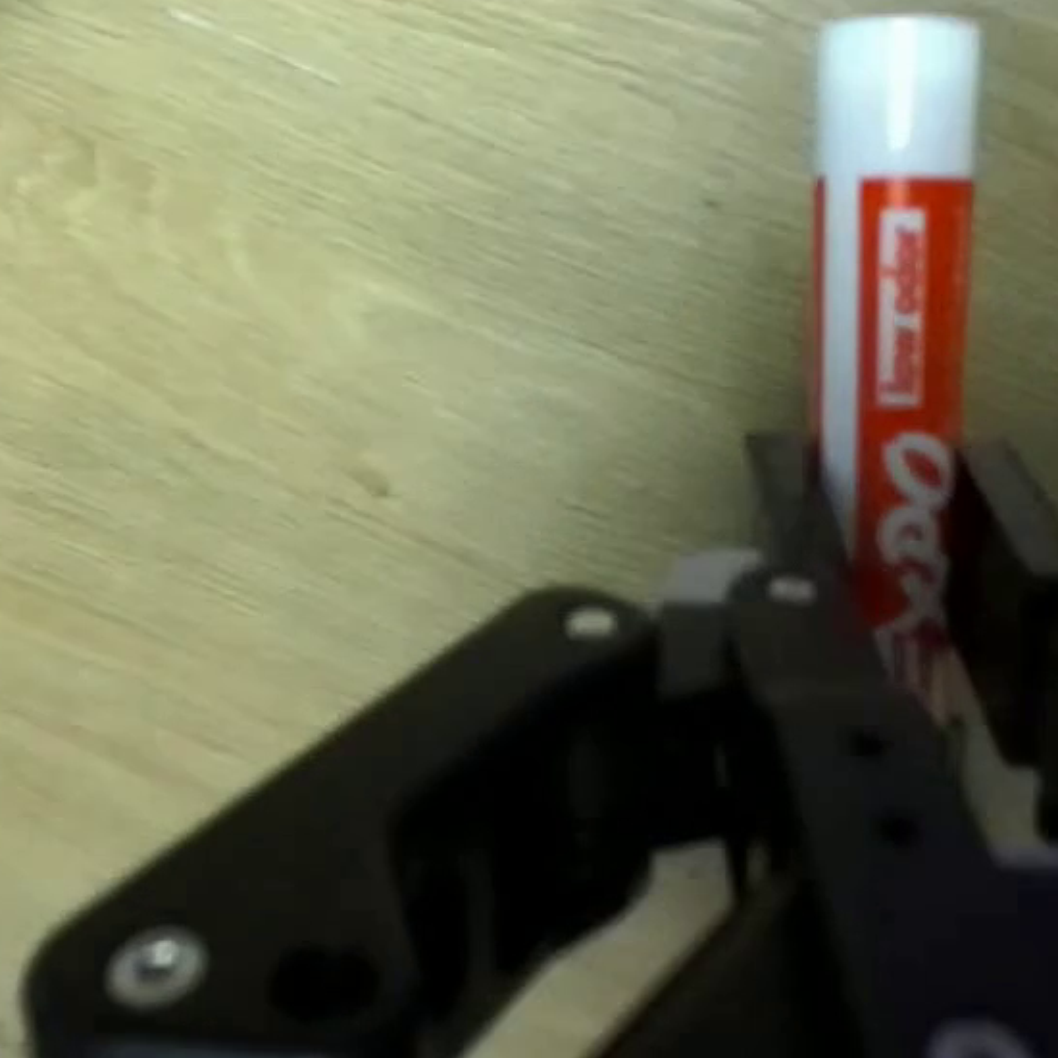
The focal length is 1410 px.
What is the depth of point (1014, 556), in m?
0.139
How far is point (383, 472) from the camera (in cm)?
35.5
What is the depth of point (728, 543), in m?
0.346
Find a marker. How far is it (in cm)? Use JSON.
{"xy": [899, 62], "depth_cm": 15.2}
